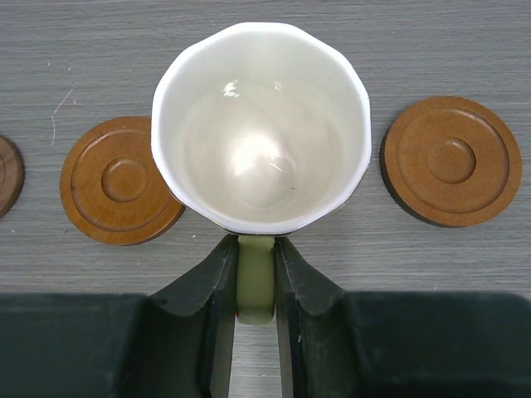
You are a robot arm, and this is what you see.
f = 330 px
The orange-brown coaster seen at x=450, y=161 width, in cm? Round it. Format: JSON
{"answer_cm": 11}
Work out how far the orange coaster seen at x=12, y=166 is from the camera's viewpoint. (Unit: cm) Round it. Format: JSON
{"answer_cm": 28}
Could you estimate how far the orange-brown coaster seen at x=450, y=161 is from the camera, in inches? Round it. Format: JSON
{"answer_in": 10}
